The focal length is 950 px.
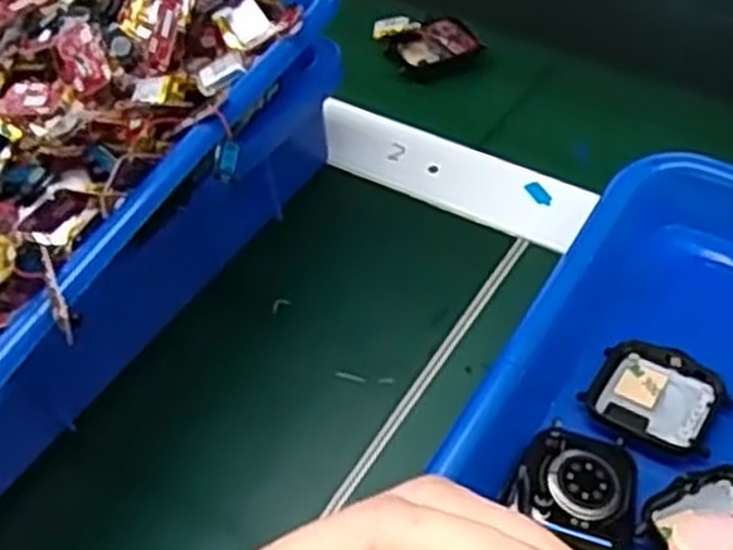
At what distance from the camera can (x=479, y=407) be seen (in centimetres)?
31.6

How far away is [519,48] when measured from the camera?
0.52m

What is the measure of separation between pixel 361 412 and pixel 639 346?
0.11 metres

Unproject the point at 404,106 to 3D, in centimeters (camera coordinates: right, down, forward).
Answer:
(2.1, -8.8, 49.6)

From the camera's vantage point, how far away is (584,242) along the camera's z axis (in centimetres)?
35.4

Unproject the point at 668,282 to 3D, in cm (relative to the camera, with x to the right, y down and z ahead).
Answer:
(12.0, 0.3, 36.6)

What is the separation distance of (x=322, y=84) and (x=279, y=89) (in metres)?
0.03

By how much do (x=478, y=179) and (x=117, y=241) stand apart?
183mm

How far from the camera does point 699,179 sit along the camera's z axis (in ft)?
1.19

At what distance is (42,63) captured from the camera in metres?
0.41

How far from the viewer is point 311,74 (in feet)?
1.33

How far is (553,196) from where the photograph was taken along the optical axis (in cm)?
42.7

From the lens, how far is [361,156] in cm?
45.9

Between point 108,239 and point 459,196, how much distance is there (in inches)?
6.86

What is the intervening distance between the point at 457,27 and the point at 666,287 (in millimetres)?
215

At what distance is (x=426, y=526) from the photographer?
0.14 metres

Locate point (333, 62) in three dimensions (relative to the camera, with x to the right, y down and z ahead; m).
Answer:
(-0.013, -0.092, 0.416)

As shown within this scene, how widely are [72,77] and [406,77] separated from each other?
18.6 cm
